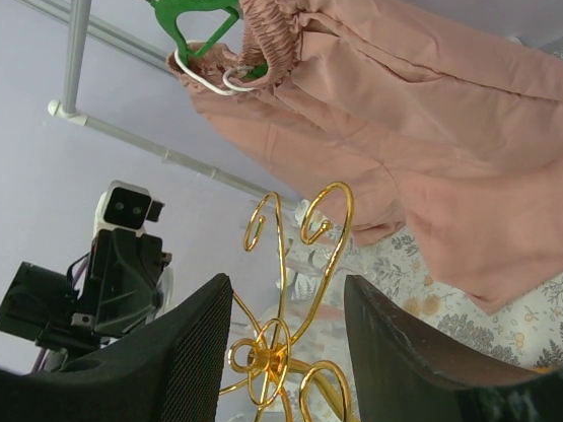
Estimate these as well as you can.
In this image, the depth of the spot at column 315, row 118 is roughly 50.3 cm.
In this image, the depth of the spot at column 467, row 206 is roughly 54.9 cm.
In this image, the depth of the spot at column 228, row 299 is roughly 13.9 cm.
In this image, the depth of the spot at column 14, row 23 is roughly 82.7 cm.
